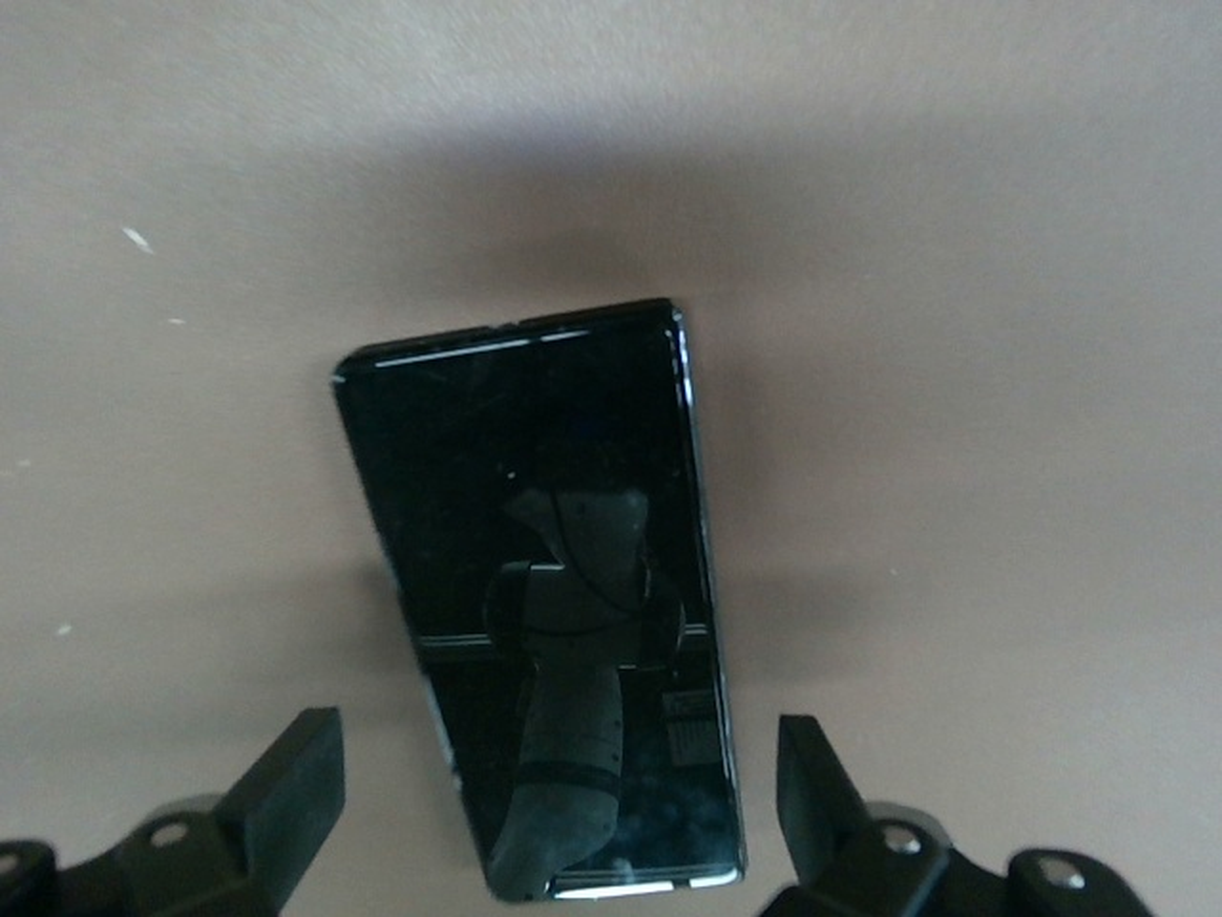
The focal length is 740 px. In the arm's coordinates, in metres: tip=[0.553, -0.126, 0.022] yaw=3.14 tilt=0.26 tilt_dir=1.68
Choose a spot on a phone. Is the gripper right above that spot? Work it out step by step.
Phone: at (539, 583)
Spot straight below the gripper: (568, 695)
Gap right in the image ≈ -0.006 m
Gap up in the image ≈ 0.031 m
Image right, in the arm's axes = (cos(yaw), sin(yaw)) = (cos(3.14), sin(3.14)) = (-1.000, 0.002)
Image up, in the arm's axes = (-sin(yaw), cos(yaw)) = (-0.002, -1.000)
Move = gap right × image right + gap up × image up = -0.006 × (-1.000, 0.002) + 0.031 × (-0.002, -1.000) = (0.006, -0.031) m
New position = tip + move = (0.553, -0.126) + (0.006, -0.031) = (0.559, -0.157) m
Length of the move = √(0.006² + (-0.031)²) = 0.032 m
Lined up (within 0.02 m)? 0.032 ≥ 0.02, so no
